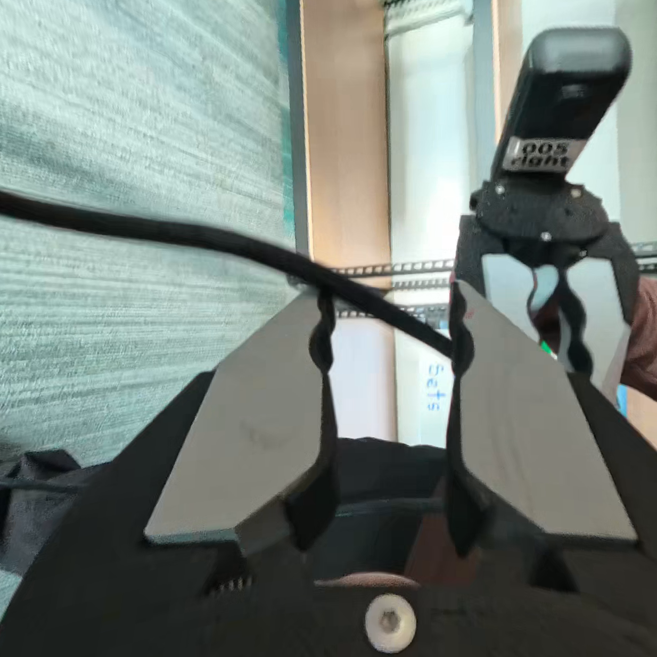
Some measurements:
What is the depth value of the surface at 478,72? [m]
Its depth is about 1.035 m.

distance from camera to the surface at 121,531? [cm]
It's about 6.9 cm away.

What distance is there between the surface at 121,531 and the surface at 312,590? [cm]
Around 3.2 cm.

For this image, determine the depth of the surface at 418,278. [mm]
Somewhere near 1754 mm.

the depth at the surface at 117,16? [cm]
About 92.7 cm.

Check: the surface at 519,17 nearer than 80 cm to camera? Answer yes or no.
no

